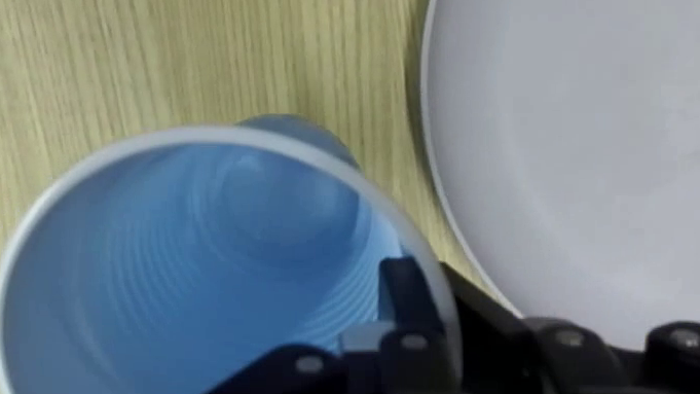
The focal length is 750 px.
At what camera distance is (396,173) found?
307 mm

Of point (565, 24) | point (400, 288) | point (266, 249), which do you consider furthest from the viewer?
point (565, 24)

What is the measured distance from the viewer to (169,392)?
0.649 ft

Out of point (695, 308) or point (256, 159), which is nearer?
point (256, 159)

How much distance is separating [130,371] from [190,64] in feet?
0.475

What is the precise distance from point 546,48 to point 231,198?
0.131m

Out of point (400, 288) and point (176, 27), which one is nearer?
point (400, 288)

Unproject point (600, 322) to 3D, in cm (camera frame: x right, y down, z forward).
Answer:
(10.1, 5.1, 31.3)

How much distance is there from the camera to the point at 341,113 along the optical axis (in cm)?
30.1

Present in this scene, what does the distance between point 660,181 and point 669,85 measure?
0.119ft

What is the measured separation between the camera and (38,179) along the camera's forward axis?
1.024 ft

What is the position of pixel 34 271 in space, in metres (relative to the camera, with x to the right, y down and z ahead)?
(-0.072, 0.017, 0.165)

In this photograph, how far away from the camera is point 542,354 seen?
12.5 centimetres

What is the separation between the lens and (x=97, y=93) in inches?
11.89

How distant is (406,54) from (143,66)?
0.104 meters

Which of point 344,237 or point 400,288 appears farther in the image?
point 344,237

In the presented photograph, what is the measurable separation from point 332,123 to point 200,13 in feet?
0.219

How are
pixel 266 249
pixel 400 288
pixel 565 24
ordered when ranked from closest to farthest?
1. pixel 400 288
2. pixel 266 249
3. pixel 565 24

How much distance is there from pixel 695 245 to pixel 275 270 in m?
0.168

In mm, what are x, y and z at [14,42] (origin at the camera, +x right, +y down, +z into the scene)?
(-135, -62, 298)

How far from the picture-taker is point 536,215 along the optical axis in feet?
1.002

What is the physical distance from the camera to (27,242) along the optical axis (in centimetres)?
15.5

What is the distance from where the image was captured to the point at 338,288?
9.78 inches
